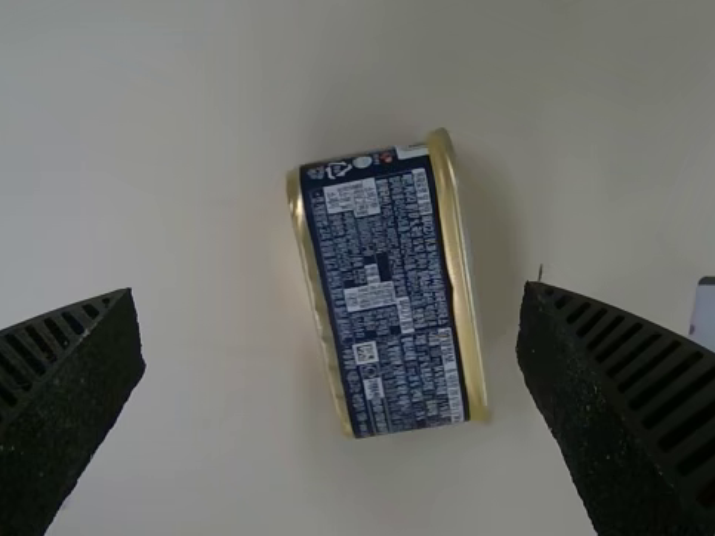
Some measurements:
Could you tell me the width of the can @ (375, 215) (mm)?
approximately 48 mm
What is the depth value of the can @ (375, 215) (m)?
approximately 0.168 m
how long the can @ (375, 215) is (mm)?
approximately 88 mm
